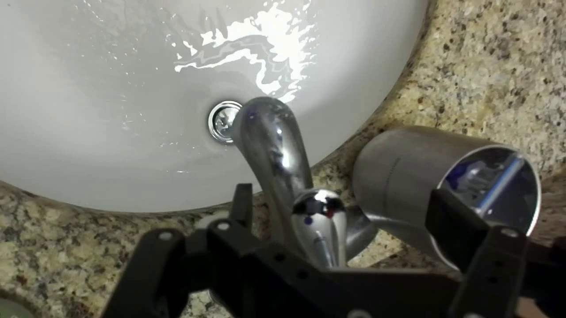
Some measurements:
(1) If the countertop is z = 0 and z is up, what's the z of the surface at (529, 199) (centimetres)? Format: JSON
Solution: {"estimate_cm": 10.8}
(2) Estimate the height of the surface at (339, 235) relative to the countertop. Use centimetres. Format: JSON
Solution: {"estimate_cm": 12.5}
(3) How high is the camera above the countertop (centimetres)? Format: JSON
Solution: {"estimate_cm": 25.8}
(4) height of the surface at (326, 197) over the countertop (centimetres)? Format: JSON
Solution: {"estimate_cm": 12.4}
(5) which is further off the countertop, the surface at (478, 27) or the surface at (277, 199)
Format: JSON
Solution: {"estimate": "surface at (277, 199)"}
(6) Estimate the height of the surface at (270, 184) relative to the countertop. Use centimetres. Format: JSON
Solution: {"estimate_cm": 7.5}
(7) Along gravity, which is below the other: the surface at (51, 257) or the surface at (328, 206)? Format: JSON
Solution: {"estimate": "surface at (51, 257)"}
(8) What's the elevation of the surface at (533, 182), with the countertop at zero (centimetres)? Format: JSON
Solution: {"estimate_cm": 11.1}
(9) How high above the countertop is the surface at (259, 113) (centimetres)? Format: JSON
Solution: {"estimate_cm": 6.6}
